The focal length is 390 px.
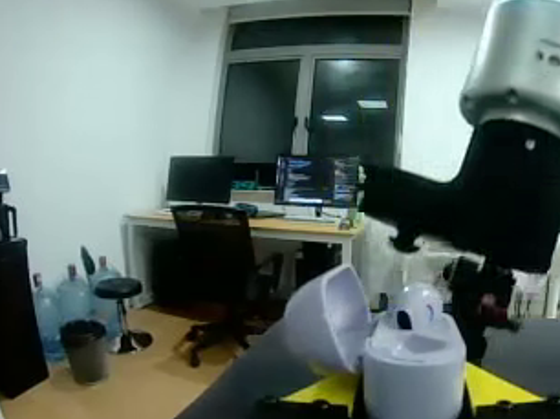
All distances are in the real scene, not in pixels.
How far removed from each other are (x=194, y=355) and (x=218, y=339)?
252 mm

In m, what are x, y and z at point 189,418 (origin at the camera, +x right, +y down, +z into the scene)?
(-0.109, 0.207, 0.352)

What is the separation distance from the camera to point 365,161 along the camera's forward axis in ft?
9.819

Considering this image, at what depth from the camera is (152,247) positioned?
3.036m

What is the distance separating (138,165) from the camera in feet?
9.305

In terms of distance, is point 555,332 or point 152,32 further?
point 152,32

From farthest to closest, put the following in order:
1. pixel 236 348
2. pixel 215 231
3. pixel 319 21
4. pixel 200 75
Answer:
pixel 200 75 > pixel 319 21 > pixel 236 348 > pixel 215 231

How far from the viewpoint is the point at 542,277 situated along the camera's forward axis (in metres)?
1.007

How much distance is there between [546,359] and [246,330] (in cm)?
204.9

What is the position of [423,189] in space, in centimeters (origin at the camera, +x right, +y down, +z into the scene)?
(7.7, -1.1, 19.9)

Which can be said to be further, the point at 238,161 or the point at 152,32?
the point at 238,161

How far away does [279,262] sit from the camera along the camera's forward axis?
2187 millimetres

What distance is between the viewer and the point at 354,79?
2997mm

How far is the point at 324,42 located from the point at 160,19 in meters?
1.426

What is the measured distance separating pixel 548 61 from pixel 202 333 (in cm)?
238.9

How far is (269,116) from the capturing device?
331.2 cm

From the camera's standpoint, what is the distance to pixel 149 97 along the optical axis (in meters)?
2.857

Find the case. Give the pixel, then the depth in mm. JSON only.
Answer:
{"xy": [410, 363], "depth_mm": 80}
